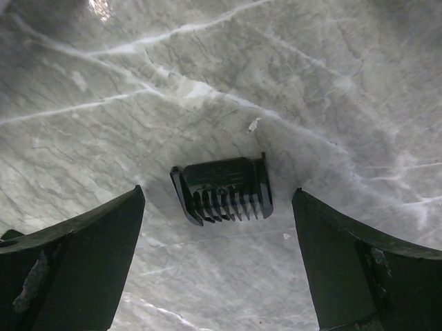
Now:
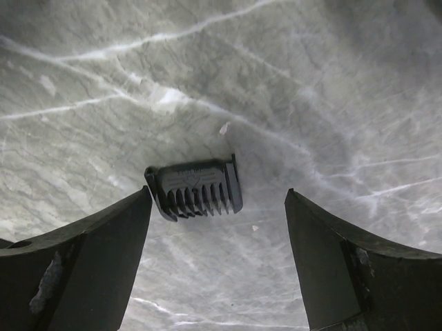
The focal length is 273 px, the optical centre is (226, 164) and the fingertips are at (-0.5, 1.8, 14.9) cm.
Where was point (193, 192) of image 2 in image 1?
[220, 193]
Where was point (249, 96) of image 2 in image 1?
[281, 89]
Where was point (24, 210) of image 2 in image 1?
[54, 209]
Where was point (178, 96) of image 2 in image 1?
[206, 90]
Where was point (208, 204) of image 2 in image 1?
[236, 207]
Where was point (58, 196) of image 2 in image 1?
[85, 196]
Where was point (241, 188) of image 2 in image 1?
[271, 191]
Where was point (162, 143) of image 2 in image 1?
[189, 140]
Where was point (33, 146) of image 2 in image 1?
[64, 143]
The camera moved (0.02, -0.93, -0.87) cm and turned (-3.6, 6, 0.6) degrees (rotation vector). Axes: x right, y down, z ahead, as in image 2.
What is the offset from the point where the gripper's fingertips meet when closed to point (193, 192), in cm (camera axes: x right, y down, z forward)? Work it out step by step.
Same point in image 1: (220, 193)
Lens distortion: small
Without the rotation = (220, 193) rotated by (3.6, -6, -0.6) degrees = (192, 176)
Shift in y = 176 - 192 = -16 px
Pixels from centre = 176 - 164 = 12 px
Depth = (focal length * move down - pixels from centre * move ahead) / shift = (273 * (-0.93) - 12 * (-0.87)) / (-16) = (-253.89 - (-10.44)) / (-16) = -243.45 / (-16) = 15.2 cm
Right of the camera = (x - centre x) * depth / focal length = (193 - 226) * 15.2 / 273 = -1.8 cm
Down from the camera = (y - centre y) * depth / focal length = (192 - 164) * 15.2 / 273 = 1.6 cm
Offset = (right, down, depth) - fingertips = (-1.8, 1.6, 15.2) - (-0.5, 1.8, 14.9) = (-1.3, -0.2, 0.3) cm
Between the fingers? yes
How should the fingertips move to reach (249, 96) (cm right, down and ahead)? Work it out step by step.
Same point in image 1: (281, 89)
Lens distortion: small
Without the rotation = (281, 89) rotated by (3.6, -6, -0.6) degrees = (252, 71)
Shift in y = 71 - 96 = -25 px
Pixels from centre = 71 - 164 = -93 px
Depth = (focal length * move down - pixels from centre * move ahead) / shift = (273 * (-0.93) - (-93) * (-0.87)) / (-25) = (-253.89 - 80.91) / (-25) = -334.8 / (-25) = 13.4 cm
Right of the camera = (x - centre x) * depth / focal length = (249 - 226) * 13.4 / 273 = 1.1 cm
Down from the camera = (y - centre y) * depth / focal length = (96 - 164) * 13.4 / 273 = -3.3 cm
Offset = (right, down, depth) - fingertips = (1.1, -3.3, 13.4) - (-0.5, 1.8, 14.9) = (1.6, -5.1, -1.5) cm
Between the fingers? no
